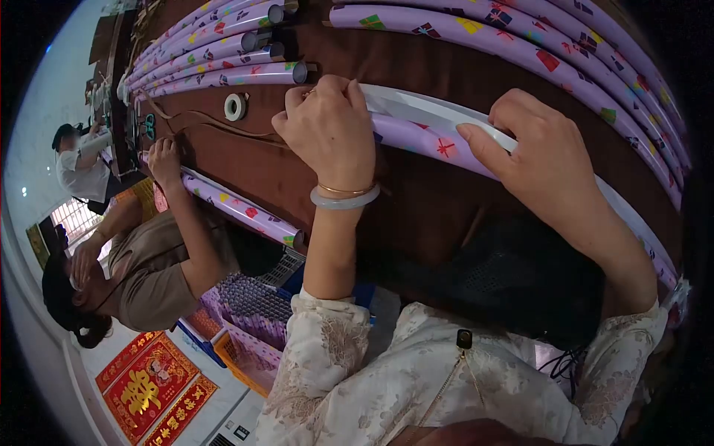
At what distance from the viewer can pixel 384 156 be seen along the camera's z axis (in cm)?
25.5

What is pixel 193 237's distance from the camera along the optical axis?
46.1 centimetres

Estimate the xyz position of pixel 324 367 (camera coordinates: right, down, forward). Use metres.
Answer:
(-0.029, 0.158, 0.220)

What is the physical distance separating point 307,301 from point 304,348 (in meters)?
0.069

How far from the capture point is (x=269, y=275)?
1.336 meters

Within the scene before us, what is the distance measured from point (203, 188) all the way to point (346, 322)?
15.07 inches

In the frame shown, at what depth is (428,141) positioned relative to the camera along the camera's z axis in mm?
195

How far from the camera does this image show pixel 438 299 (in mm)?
304

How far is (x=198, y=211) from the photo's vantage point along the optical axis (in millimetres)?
475

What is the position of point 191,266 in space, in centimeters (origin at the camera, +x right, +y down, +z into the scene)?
(-38.5, 9.5, 45.0)

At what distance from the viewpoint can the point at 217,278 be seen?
0.547 m

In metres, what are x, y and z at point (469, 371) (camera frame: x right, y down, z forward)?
(0.134, 0.162, 0.193)

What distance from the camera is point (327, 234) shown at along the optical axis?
0.231 meters

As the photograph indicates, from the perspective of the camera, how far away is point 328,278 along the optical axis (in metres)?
0.272
